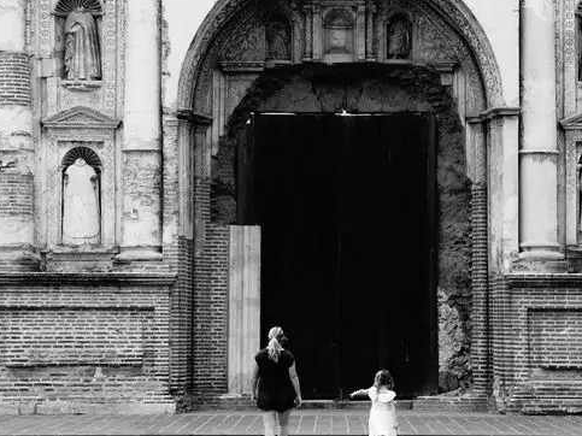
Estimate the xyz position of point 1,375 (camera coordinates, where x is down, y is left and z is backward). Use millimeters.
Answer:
(2217, 4075, -20283)

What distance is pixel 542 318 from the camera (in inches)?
792

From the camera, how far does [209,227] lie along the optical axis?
2148cm

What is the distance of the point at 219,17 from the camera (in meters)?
20.9

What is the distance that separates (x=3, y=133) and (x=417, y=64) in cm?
624

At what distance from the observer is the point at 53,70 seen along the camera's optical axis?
21.1 meters

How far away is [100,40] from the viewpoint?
69.4 feet

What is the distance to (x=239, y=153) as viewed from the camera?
21.8 meters

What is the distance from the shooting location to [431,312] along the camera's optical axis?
70.5 feet

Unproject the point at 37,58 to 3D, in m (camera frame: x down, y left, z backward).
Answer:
(-2.35, 3.72, -21.12)

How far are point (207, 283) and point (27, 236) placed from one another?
275 cm

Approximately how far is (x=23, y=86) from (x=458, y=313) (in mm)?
7278

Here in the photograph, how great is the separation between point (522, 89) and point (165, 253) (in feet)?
18.7

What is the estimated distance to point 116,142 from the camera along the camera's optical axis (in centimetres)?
2100

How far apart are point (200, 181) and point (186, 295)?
176cm

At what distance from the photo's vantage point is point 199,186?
21368 mm

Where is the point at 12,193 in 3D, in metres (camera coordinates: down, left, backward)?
(-0.36, 4.01, -20.68)

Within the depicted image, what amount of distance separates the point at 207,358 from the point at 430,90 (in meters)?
5.27
